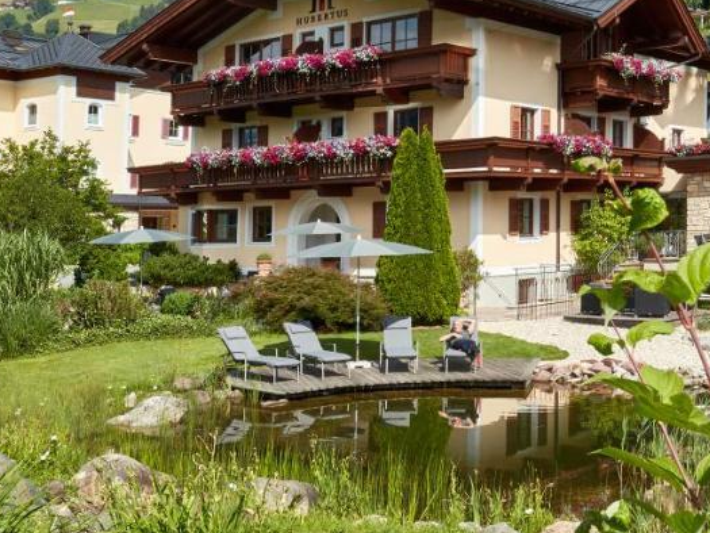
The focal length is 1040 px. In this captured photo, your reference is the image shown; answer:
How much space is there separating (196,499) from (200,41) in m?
27.8

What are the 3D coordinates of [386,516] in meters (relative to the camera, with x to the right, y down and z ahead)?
(0.21, 1.85, 8.01)

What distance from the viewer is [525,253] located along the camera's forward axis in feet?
89.9

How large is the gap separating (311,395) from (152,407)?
288cm

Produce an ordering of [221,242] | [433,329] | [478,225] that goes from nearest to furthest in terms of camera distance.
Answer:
[433,329] → [478,225] → [221,242]

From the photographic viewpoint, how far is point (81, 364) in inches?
624

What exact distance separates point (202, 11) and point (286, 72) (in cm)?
397

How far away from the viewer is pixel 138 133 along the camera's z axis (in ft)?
144

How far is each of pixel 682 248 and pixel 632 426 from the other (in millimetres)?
16697

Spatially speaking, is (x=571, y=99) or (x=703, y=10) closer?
(x=571, y=99)

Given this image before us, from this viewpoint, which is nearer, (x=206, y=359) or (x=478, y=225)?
(x=206, y=359)

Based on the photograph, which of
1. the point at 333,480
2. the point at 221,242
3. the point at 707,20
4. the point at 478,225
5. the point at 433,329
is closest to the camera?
the point at 333,480

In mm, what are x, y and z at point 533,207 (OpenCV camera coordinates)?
(4634, -1591, 28006)

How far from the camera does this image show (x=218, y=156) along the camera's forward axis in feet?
95.0

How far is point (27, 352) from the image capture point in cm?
1645

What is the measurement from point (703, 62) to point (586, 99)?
30.8ft

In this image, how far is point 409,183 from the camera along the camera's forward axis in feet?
74.5

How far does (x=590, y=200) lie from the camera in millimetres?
28793

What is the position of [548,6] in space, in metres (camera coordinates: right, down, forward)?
(4.81, -6.56, 26.34)

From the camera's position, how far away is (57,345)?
56.6 ft

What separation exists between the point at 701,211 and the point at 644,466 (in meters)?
26.9

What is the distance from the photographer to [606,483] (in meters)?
10.3

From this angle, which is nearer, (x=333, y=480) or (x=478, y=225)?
(x=333, y=480)
